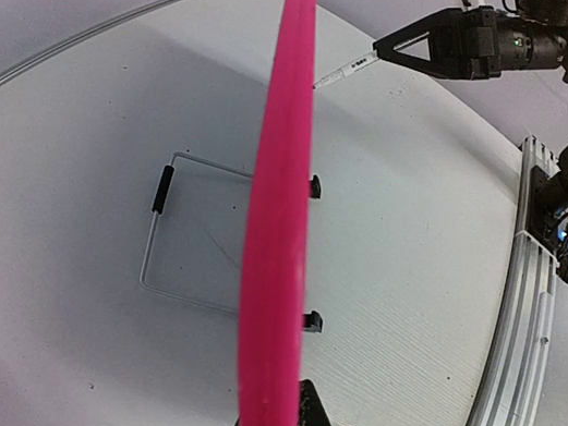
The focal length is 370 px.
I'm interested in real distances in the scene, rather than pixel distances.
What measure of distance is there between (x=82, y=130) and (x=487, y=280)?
1.803 ft

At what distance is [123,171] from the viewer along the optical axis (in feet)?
1.223

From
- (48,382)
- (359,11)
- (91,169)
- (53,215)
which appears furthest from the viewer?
(359,11)

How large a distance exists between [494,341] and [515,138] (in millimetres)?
505

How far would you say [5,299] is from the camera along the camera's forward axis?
0.266m

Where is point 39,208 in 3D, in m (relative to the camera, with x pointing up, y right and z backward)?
(0.003, -0.247, -0.321)

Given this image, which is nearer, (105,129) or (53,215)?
(53,215)

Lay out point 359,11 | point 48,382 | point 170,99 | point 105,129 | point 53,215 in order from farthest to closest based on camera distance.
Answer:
point 359,11, point 170,99, point 105,129, point 53,215, point 48,382

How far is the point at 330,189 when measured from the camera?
446mm

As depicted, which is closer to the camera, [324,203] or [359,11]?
[324,203]

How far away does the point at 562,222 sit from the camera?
55.0 cm

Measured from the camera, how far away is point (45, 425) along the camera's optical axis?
0.742ft

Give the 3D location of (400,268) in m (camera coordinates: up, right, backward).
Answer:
(-0.065, 0.135, -0.413)

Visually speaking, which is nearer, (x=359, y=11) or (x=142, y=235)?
(x=142, y=235)

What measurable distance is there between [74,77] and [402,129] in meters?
0.493

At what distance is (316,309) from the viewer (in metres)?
0.357

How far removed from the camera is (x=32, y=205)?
319 millimetres

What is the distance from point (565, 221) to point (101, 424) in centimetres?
75.6

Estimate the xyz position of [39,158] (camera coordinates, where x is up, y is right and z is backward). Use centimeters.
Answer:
(5.9, -27.1, -34.8)

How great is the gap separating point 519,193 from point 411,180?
26.4 centimetres

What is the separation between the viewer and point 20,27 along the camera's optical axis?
1.258 feet

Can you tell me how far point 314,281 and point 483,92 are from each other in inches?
23.34

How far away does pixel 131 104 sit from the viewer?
1.397 feet
